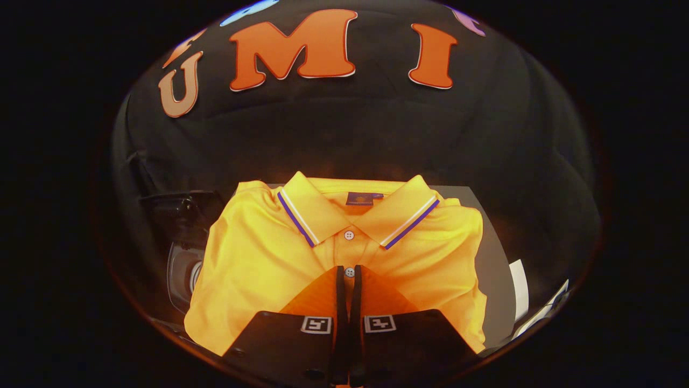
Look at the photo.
farther from camera: the spot at pixel (x=260, y=164) or the spot at pixel (x=381, y=319)? Answer in JSON.
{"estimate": "spot at pixel (x=260, y=164)"}

In this picture, how far from the camera is the spot at pixel (x=297, y=137)? Answer in inches. Answer in JSON.
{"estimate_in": 20.8}

Estimate the camera's range to the spot at pixel (x=233, y=150). Answer in inches. Answer in JSON.
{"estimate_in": 21.0}

How far away from the viewer does the spot at pixel (x=265, y=94) sit? Answer in inches. Answer in JSON.
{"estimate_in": 15.3}

Check: the spot at pixel (x=293, y=114) nearer than 42 inches to camera? Answer in JSON.
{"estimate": true}

Checking: how far is the spot at pixel (x=215, y=168) from my camera right now? Answer in inches. Answer in JSON.
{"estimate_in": 23.2}

